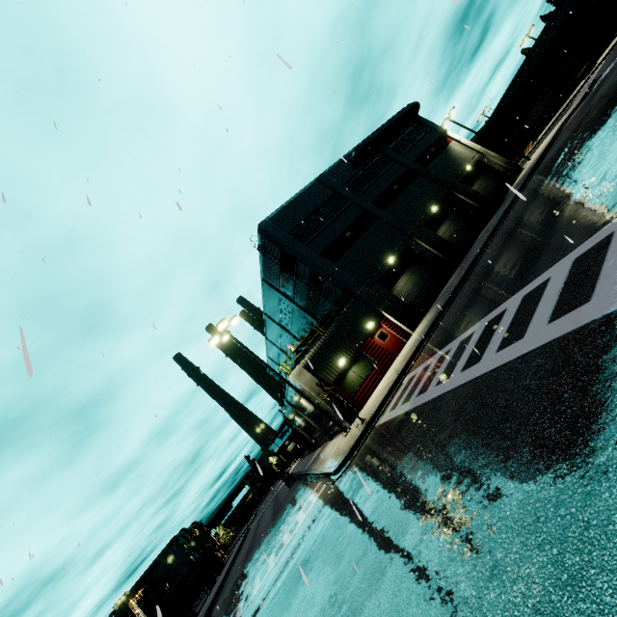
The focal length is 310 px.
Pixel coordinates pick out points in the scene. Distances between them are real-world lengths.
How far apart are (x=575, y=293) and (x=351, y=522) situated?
22.7ft

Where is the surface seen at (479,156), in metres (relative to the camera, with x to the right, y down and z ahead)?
(18.43, -16.35, 33.22)

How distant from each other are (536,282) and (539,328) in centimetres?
223

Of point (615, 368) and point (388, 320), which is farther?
point (388, 320)

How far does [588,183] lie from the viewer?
862 cm

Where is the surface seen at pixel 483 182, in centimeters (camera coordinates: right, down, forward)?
(1801, -1295, 3175)

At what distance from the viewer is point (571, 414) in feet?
11.1

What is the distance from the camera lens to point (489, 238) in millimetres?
19812

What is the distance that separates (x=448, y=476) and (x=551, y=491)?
6.94 feet

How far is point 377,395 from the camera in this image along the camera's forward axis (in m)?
17.0

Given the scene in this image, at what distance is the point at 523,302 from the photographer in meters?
6.98

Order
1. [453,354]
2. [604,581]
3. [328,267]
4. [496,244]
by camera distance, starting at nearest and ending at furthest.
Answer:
1. [604,581]
2. [453,354]
3. [496,244]
4. [328,267]

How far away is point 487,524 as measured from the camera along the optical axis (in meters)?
3.39

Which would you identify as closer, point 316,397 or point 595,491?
point 595,491

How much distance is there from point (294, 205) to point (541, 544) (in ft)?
88.8

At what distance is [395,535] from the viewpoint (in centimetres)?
511

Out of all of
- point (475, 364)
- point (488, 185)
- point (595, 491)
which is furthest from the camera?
point (488, 185)

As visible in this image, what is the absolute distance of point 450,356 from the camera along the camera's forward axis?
963 centimetres

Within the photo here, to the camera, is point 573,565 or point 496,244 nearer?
point 573,565

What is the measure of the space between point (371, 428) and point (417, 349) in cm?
482

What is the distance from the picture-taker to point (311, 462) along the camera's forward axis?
27.2 meters

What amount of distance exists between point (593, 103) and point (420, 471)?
26038 millimetres

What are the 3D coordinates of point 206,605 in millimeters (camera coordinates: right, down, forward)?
(-8623, 25216, 26156)
